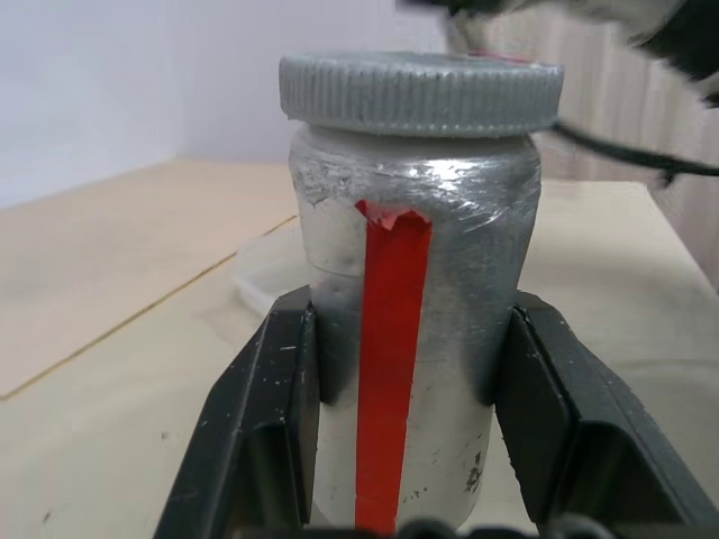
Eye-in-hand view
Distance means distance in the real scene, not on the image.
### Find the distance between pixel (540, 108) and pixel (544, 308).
The distance is about 3.6 cm.

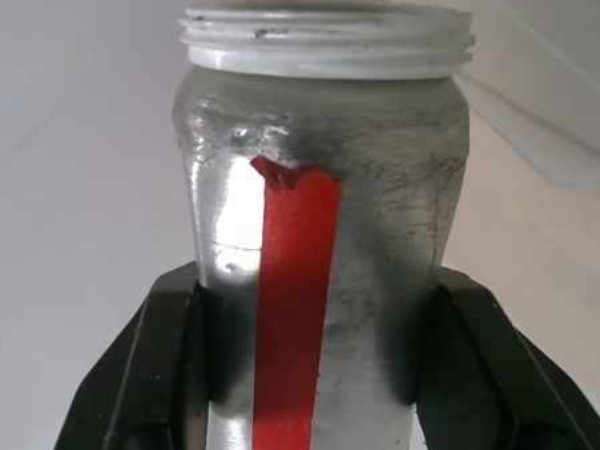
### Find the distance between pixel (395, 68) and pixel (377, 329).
The distance is about 3.7 cm.

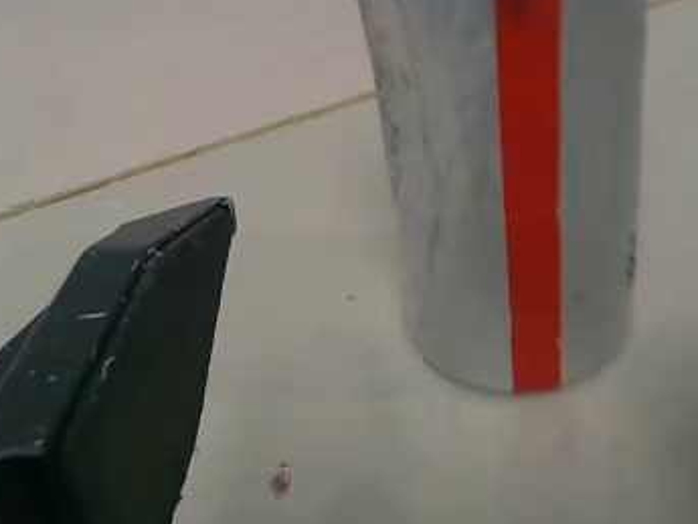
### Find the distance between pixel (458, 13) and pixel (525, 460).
The distance is about 8.4 cm.

